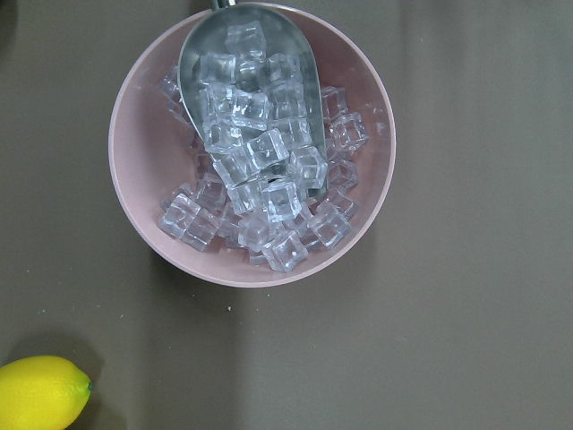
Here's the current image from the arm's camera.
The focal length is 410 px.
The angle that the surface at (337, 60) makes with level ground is 74°.
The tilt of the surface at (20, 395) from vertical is 71°.
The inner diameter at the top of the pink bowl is 7.6 in.
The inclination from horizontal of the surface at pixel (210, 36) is 45°.
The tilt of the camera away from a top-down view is 3°.
